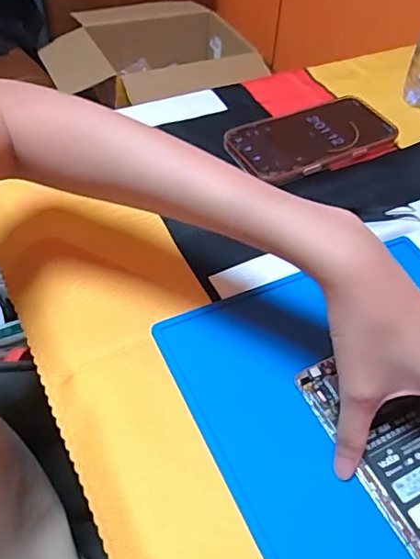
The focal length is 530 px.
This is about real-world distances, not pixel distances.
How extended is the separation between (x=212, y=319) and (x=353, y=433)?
0.129 metres

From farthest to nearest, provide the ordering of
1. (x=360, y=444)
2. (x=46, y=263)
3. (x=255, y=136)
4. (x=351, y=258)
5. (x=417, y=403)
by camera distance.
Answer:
(x=255, y=136), (x=46, y=263), (x=417, y=403), (x=360, y=444), (x=351, y=258)

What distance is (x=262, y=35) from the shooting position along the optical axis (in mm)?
1388

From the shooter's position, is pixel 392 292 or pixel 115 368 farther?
pixel 115 368

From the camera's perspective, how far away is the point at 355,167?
49.9 centimetres

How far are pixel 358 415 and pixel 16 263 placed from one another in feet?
0.887

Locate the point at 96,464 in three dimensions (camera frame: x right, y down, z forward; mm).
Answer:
(-66, 108, 310)

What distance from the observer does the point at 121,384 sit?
0.338 meters

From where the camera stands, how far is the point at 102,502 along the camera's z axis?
0.298 metres

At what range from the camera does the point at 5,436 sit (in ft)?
1.130

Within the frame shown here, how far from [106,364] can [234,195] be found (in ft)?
0.480

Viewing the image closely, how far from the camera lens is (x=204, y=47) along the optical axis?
3.743 feet

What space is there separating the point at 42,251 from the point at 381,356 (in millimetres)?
265

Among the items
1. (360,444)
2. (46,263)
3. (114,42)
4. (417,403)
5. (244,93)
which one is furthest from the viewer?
(114,42)

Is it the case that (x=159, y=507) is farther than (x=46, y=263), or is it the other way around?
(x=46, y=263)

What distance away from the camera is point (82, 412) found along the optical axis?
0.326 meters

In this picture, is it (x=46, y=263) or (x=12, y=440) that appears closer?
(x=12, y=440)

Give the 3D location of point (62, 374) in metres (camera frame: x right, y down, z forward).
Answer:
(-0.095, 0.062, 0.345)

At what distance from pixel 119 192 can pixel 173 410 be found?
13.7 cm

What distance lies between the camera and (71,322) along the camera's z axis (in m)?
0.371

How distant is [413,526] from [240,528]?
9.5 centimetres

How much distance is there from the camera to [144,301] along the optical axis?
38.1 centimetres

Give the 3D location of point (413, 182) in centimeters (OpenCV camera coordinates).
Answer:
(19.1, -9.1, 48.6)
